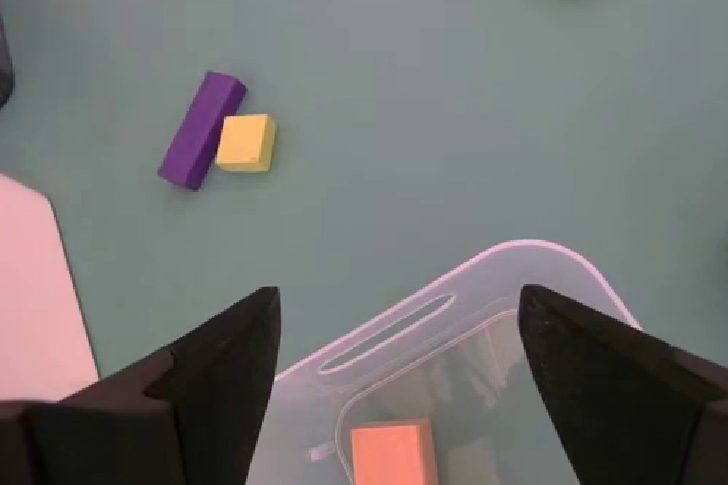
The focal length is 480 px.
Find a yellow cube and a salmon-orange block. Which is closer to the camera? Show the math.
Yellow cube: pixel (245, 144), depth: about 28.3 cm
Salmon-orange block: pixel (394, 453), depth: about 19.1 cm
Compare the depths: 19.1 < 28.3
Closer to the camera: salmon-orange block
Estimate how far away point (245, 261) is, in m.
0.28
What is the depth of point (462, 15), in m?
0.28
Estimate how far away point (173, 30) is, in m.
0.35
